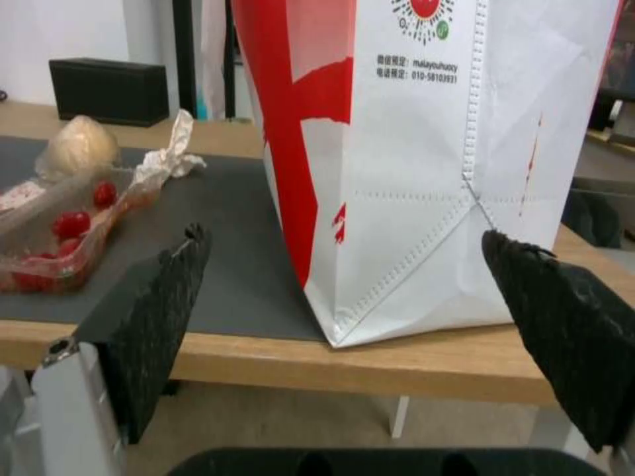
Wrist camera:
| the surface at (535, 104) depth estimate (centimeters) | 26 |
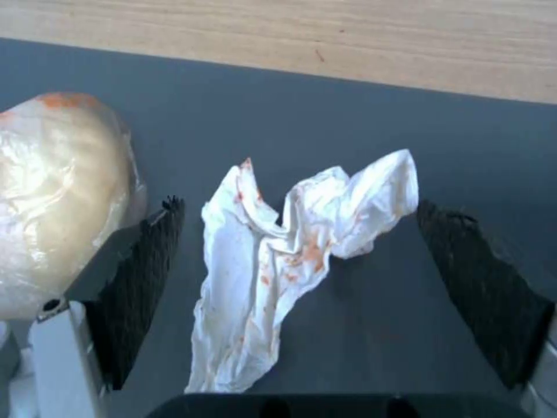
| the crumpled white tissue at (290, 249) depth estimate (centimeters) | 14 |
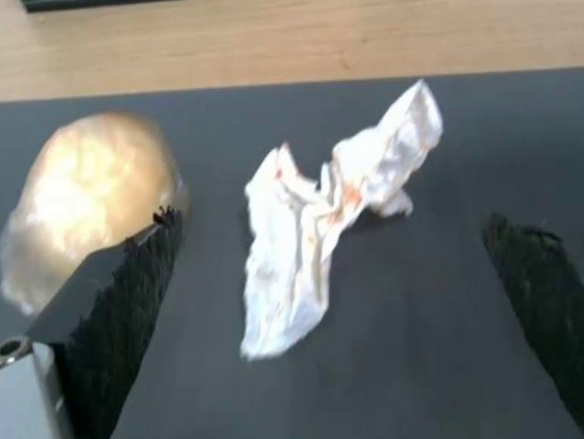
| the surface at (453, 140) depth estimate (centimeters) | 25 |
